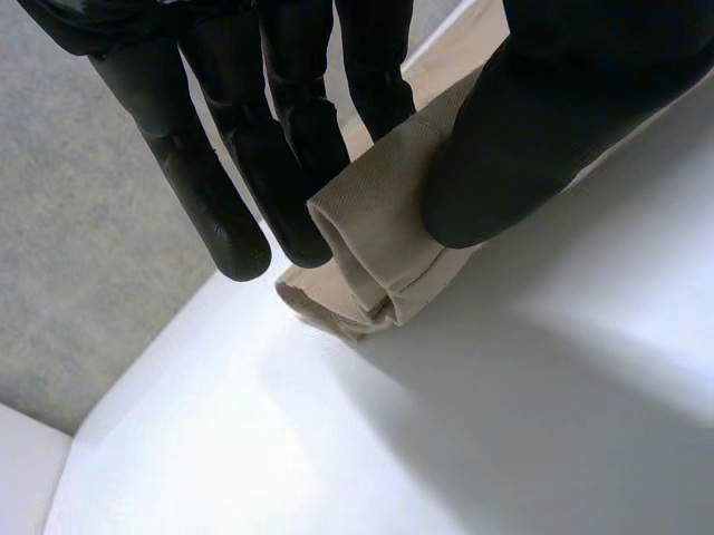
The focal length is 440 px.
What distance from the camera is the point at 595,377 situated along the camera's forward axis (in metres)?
0.18

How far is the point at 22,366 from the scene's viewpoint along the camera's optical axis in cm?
59.2

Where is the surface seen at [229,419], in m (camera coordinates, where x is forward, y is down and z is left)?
(0.394, 0.134, 0.116)

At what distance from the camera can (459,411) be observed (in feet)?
0.72

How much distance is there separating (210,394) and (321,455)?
0.20m

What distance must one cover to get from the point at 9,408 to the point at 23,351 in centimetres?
7.9

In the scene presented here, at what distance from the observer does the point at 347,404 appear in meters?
0.30

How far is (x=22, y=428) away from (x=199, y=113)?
0.48 meters

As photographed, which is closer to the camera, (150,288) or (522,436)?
(522,436)

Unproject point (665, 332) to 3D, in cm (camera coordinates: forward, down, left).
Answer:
(17.8, 2.5, -12.6)

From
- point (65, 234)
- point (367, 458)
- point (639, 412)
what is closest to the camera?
point (639, 412)

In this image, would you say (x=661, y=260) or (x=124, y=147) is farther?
(x=124, y=147)

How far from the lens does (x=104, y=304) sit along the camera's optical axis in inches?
24.21

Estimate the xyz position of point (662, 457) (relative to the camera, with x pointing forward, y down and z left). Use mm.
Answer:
(152, 65, -106)

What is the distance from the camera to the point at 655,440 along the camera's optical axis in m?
0.16

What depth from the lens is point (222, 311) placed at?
0.55 metres

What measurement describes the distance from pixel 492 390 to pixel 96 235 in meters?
0.57

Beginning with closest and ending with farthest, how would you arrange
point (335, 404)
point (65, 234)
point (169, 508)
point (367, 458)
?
point (367, 458)
point (335, 404)
point (169, 508)
point (65, 234)

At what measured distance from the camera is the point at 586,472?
164mm

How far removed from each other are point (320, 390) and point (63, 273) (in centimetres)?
45.9

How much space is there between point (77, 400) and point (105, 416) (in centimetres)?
8.7

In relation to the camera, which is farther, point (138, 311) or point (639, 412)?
point (138, 311)

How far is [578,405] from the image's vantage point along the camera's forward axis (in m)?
0.18
